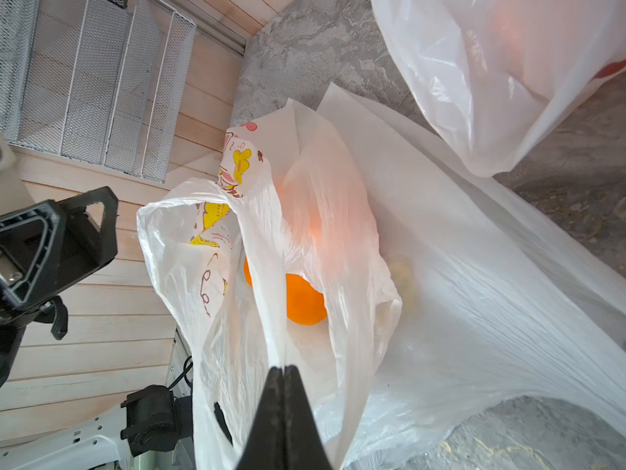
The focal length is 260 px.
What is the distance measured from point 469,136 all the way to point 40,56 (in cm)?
69.0

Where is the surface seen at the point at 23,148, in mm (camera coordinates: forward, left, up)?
(473, 593, 165)

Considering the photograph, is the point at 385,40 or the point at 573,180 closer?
the point at 385,40

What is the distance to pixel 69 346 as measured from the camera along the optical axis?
23.06 inches

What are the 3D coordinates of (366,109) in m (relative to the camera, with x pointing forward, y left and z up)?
(0.317, -0.061, 0.139)

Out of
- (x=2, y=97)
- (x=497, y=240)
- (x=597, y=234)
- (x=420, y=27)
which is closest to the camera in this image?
(x=420, y=27)

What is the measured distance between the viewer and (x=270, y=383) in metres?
0.08

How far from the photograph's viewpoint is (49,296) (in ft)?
0.57

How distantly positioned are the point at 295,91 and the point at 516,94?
360mm

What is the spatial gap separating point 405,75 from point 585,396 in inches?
7.90

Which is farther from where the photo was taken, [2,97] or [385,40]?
[2,97]

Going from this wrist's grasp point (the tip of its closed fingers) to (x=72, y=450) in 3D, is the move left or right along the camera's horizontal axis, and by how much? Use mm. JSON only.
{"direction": "left", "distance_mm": 329}

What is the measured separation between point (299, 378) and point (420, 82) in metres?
0.16

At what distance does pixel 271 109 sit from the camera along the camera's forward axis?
0.50 m

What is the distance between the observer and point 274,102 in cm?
49.5

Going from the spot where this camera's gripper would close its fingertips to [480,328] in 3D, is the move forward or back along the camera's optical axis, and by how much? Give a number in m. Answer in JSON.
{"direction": "forward", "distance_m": 0.113}

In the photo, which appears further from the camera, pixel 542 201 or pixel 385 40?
pixel 542 201

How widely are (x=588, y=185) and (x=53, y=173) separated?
0.81 meters

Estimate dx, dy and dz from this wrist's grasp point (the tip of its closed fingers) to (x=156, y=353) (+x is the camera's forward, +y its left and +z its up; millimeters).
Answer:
(629, 448, -274)

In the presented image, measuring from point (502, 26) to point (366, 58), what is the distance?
215 mm

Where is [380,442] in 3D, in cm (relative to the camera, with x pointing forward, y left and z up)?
(24.1, -5.7, -17.0)

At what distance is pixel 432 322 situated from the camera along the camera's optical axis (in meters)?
0.23

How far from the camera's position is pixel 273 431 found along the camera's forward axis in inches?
2.54

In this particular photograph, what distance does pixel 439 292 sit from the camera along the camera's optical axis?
0.760 ft

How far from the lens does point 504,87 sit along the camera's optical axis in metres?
0.15

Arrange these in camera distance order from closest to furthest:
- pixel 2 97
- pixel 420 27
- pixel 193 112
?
pixel 420 27, pixel 2 97, pixel 193 112

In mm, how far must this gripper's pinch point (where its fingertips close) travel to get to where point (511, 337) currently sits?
175
